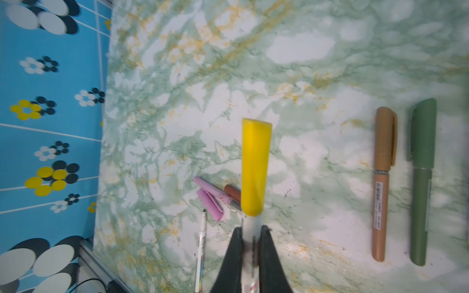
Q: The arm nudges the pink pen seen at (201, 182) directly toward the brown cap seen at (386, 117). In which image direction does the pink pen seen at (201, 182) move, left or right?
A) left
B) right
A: B)
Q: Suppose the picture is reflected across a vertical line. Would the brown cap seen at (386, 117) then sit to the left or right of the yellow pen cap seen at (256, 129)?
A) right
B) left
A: B)
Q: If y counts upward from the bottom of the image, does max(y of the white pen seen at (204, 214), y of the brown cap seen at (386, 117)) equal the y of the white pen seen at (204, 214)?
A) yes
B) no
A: B)
